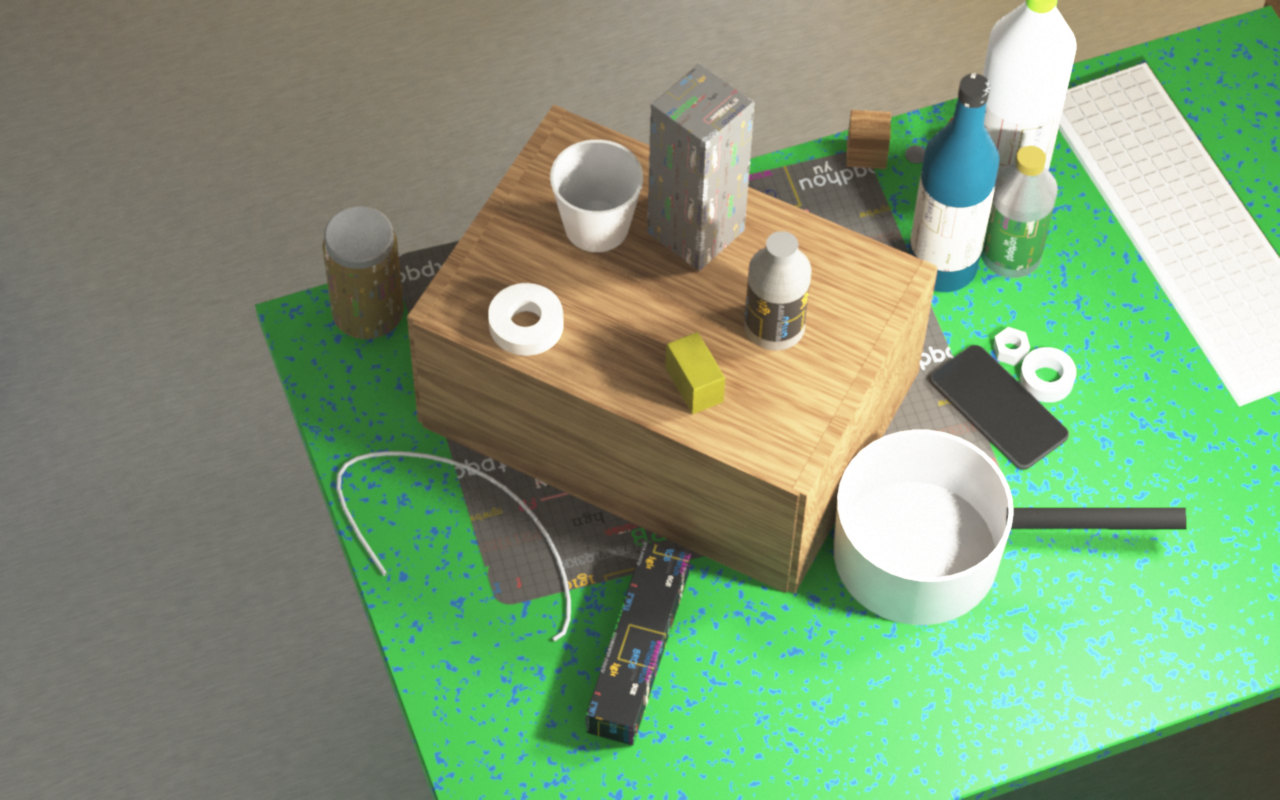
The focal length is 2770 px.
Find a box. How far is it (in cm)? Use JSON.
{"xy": [699, 166], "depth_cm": 258.9}
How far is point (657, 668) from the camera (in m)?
2.693
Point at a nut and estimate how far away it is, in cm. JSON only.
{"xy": [1014, 339], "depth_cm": 290.8}
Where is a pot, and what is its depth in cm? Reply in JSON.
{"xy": [943, 525], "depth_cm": 278.9}
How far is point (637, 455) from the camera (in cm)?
267.7
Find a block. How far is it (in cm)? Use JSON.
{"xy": [868, 139], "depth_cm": 299.3}
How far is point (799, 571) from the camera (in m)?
2.721
